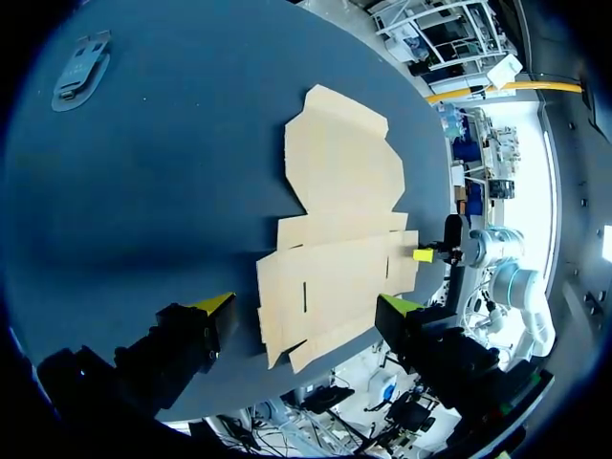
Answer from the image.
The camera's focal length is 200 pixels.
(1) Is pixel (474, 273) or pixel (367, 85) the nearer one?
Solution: pixel (367, 85)
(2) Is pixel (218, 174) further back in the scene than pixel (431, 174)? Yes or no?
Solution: No.
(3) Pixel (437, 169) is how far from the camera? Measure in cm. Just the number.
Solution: 53.2
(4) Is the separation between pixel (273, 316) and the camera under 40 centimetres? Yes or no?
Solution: Yes.
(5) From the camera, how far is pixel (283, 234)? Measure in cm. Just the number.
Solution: 22.2
